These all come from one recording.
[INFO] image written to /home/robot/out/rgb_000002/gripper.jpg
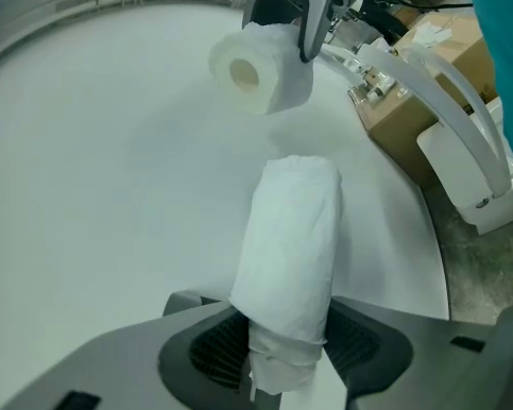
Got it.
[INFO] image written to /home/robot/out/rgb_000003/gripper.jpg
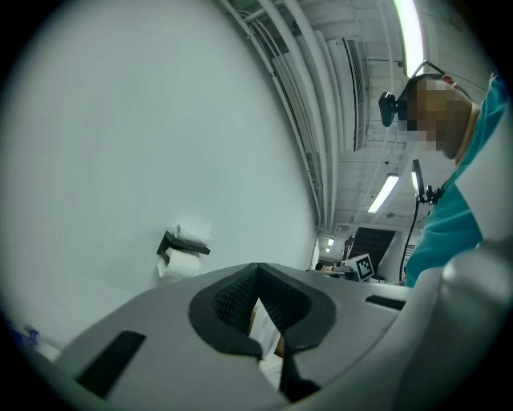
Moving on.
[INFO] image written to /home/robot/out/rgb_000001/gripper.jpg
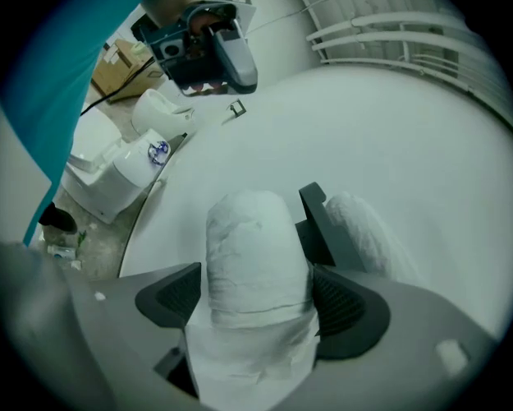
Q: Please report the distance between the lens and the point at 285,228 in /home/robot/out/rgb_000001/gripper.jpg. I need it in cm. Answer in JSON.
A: {"answer_cm": 8}
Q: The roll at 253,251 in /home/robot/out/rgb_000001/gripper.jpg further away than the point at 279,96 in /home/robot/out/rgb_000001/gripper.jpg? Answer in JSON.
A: {"answer": false}
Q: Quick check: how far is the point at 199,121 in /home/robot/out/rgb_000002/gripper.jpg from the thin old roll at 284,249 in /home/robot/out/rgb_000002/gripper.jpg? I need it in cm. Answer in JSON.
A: {"answer_cm": 28}
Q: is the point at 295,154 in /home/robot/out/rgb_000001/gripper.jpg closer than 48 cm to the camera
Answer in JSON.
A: {"answer": true}
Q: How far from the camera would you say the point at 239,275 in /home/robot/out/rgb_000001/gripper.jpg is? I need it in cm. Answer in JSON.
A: {"answer_cm": 7}
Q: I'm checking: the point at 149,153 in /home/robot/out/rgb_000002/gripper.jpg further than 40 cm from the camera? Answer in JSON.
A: {"answer": false}
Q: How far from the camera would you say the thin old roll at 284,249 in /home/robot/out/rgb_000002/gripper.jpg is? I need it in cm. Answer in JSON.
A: {"answer_cm": 8}
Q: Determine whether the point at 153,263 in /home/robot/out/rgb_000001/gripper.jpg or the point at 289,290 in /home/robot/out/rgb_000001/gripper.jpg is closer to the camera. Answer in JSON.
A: {"answer": "point at 289,290 in /home/robot/out/rgb_000001/gripper.jpg"}
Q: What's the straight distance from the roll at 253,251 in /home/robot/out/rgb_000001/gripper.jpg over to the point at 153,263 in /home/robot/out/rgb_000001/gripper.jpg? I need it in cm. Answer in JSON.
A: {"answer_cm": 42}
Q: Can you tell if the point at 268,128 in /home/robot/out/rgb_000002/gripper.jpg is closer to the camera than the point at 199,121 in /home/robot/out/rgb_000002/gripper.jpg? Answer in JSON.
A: {"answer": false}
